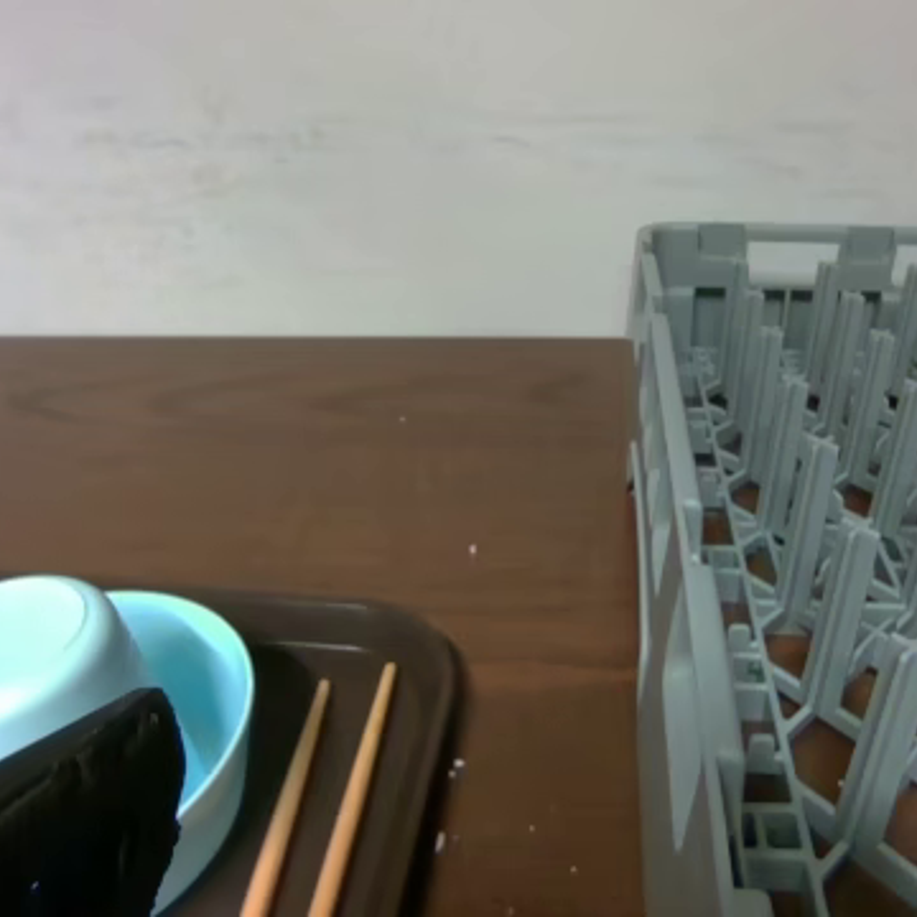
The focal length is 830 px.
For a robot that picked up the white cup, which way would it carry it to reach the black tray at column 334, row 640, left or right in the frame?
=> right
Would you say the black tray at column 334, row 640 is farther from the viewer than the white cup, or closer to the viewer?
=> farther
